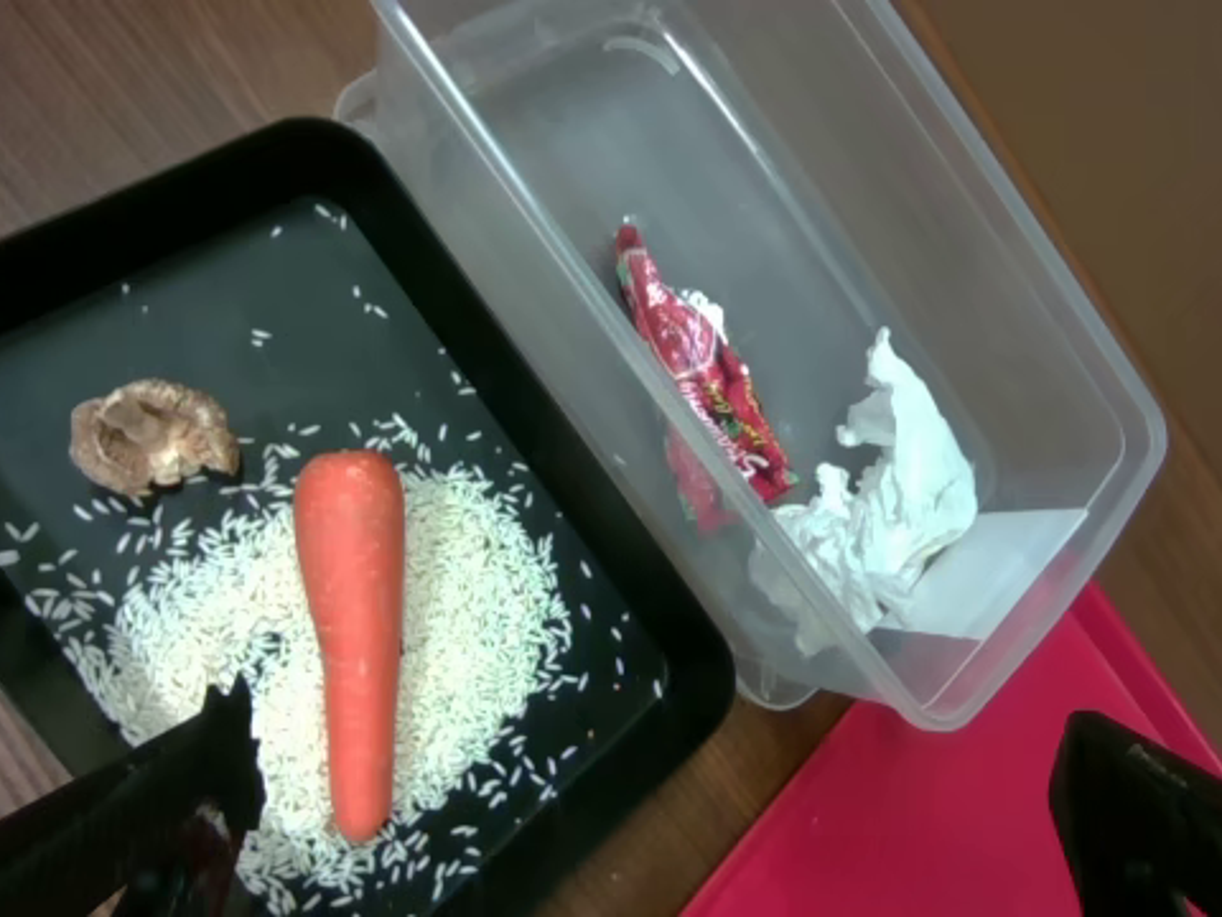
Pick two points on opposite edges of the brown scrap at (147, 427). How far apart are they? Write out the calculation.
Physical span ≈ 3.7 cm
Opposite edges: (135, 381), (163, 486)
Span in pixels = √((163 - 135)² + (486 - 381)²) = 109 px
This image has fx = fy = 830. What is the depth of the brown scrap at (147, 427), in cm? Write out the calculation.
Depth = focal length × physical span / span in pixels = 830 × 3.7 / 109 = 28.2 cm
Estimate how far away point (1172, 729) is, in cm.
44.6
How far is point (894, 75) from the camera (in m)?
0.340
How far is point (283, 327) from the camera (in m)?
0.312
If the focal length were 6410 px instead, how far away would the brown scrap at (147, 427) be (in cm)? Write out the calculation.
Depth = focal length × physical span / span in pixels = 6410 × 3.7 / 109 = 217.6 cm
